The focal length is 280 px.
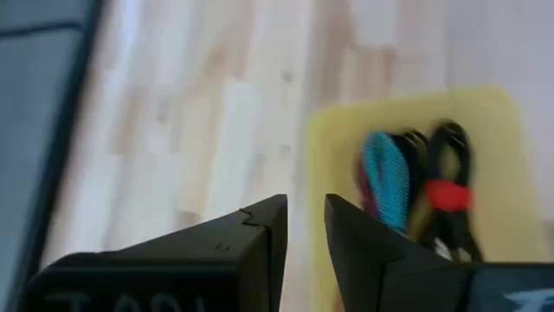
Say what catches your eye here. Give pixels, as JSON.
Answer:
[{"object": "black-and-red cable", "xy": [447, 192]}, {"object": "teal cable", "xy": [386, 180]}]

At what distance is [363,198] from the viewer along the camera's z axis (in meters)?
0.222

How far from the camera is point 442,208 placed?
0.191m

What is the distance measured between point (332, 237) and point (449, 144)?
16.2 cm

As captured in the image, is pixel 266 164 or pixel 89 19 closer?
pixel 266 164

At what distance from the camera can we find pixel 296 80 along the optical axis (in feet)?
0.922

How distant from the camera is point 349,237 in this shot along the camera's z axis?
0.247ft

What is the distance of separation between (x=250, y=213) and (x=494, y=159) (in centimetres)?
21.9

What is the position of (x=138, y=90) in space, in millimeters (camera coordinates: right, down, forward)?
(-176, -85, 349)

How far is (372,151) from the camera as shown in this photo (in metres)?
0.208

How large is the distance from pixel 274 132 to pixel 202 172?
0.089 m

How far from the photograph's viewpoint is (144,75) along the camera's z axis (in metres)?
0.351

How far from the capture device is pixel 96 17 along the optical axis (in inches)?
15.77

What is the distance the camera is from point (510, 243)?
20.2 centimetres

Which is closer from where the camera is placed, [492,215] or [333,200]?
[333,200]

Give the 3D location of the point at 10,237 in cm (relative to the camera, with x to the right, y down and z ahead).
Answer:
(-34.3, 10.0, 35.4)

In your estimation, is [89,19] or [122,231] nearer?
[122,231]

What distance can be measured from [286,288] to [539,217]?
202mm
